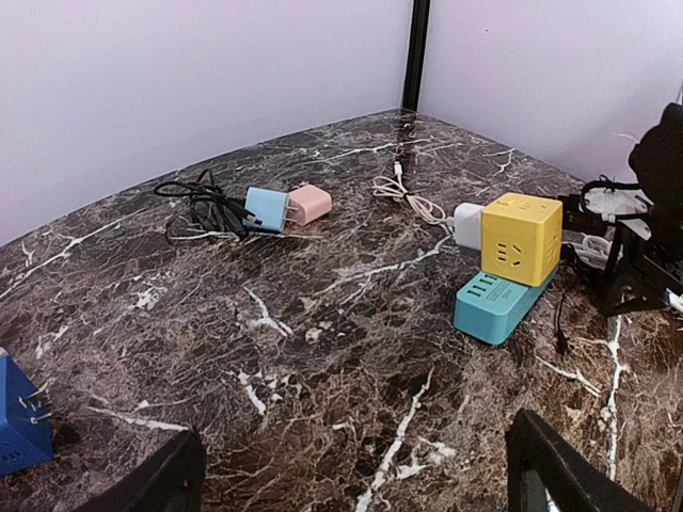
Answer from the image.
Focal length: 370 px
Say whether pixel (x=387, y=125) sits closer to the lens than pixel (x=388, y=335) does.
nope
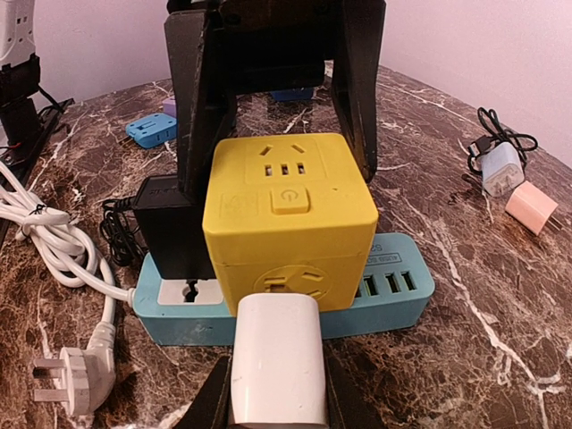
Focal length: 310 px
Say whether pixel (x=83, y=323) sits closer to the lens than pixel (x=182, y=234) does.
nope
